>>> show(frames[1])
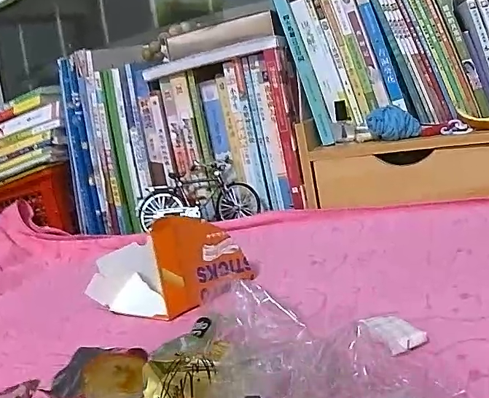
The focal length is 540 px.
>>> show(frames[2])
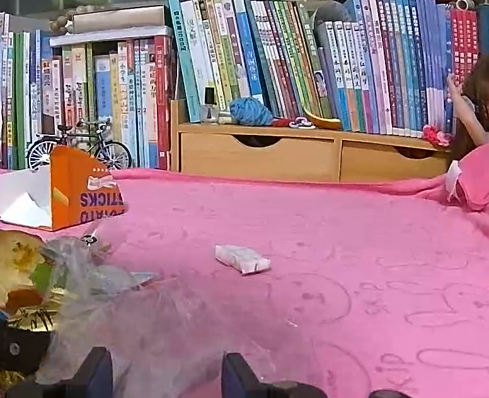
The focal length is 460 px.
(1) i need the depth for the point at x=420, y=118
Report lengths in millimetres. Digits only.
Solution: 714
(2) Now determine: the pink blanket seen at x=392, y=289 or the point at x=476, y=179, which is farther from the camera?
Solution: point at x=476, y=179
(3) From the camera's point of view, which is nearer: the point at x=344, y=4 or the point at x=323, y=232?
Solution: point at x=323, y=232
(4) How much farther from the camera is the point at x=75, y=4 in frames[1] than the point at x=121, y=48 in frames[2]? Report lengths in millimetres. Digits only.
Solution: 362
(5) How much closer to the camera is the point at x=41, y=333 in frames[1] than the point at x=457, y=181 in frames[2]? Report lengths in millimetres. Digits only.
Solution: 80
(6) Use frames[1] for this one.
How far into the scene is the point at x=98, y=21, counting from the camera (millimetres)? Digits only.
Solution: 1085
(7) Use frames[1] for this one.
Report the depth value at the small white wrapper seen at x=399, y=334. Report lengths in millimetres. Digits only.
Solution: 326
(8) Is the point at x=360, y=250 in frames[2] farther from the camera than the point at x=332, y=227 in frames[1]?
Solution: Nope.
